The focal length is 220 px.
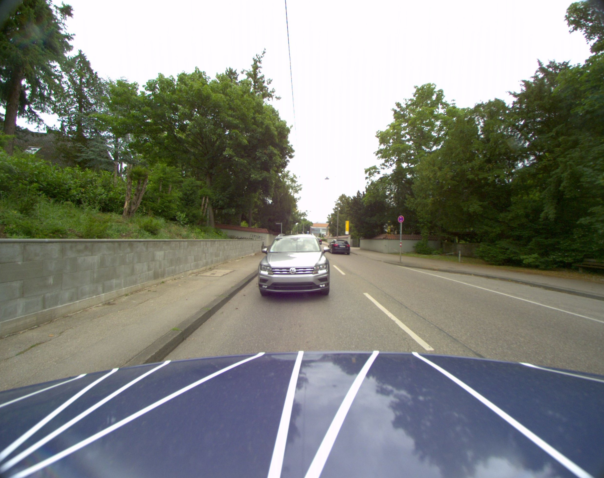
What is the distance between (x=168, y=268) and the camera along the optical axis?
6.47 m

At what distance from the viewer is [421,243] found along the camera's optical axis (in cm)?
2187

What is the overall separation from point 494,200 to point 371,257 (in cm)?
903

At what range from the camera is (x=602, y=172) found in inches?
326

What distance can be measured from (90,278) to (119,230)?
161 inches

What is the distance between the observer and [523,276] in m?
9.98

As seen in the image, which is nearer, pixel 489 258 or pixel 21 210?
pixel 21 210

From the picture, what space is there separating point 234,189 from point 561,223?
799 inches

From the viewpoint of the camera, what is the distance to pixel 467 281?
8.94m

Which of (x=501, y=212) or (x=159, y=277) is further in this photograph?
(x=501, y=212)

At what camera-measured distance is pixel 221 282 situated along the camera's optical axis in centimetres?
743

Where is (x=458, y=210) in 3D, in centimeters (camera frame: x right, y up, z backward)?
(1017, 183, -1449)

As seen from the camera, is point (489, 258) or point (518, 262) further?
point (489, 258)

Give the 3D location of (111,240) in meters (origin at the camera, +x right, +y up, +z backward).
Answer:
(-5.73, -0.05, -6.67)

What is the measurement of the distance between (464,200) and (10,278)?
18212mm

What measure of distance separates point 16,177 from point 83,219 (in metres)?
1.65

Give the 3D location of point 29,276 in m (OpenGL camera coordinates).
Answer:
(-3.89, -0.53, -3.16)

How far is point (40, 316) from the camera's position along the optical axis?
3.30m

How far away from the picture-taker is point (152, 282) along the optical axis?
5.82 meters

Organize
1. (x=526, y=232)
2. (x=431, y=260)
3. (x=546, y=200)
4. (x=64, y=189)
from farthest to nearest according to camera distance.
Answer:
(x=431, y=260) > (x=526, y=232) > (x=546, y=200) > (x=64, y=189)

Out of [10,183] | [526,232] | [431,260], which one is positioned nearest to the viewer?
[10,183]

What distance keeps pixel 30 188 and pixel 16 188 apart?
53 centimetres

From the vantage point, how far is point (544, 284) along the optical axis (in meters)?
8.40
